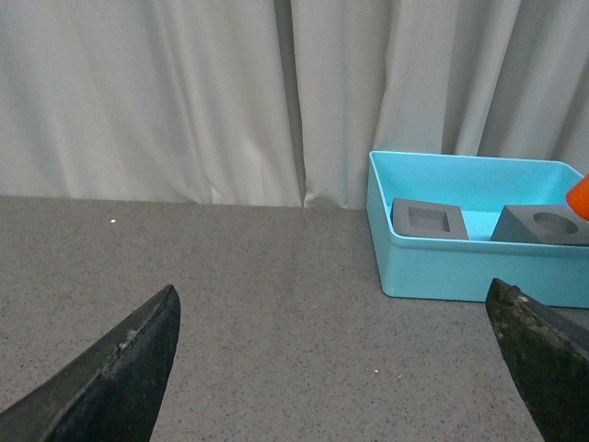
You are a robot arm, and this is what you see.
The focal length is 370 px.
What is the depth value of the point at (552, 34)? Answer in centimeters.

The z-distance from the camera to the point at (552, 34) is 50.0 cm.

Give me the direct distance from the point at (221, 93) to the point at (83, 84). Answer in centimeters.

The point at (83, 84) lies at a distance from the point at (221, 93) of about 20.6 cm.

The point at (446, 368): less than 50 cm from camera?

Yes.

